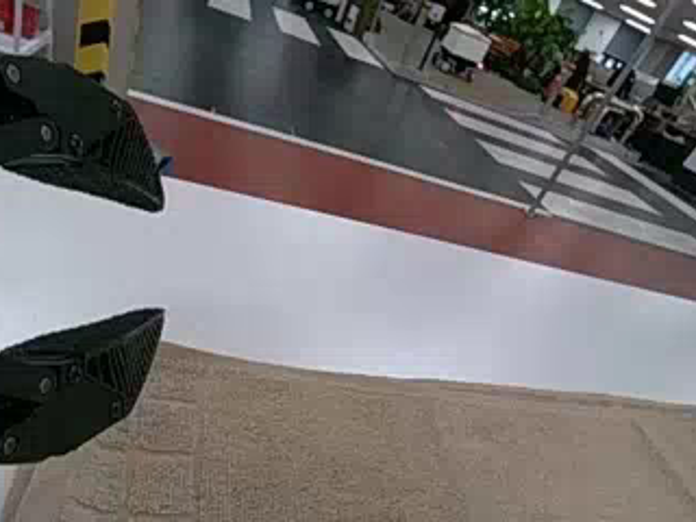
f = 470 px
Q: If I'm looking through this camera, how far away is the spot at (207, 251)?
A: about 0.378 meters
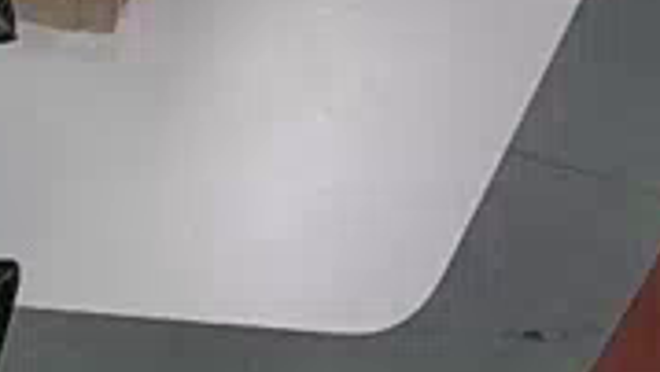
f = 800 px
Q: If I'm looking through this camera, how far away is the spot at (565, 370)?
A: about 2.039 meters
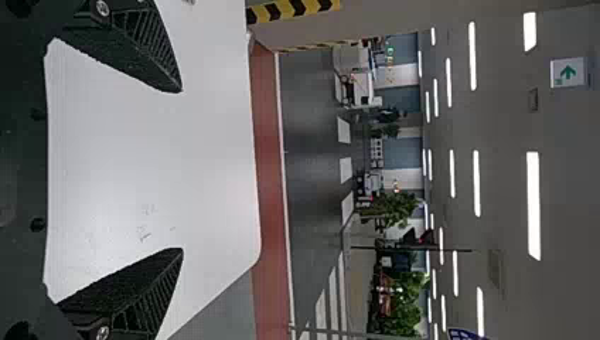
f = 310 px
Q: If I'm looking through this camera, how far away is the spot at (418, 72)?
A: about 9.695 meters
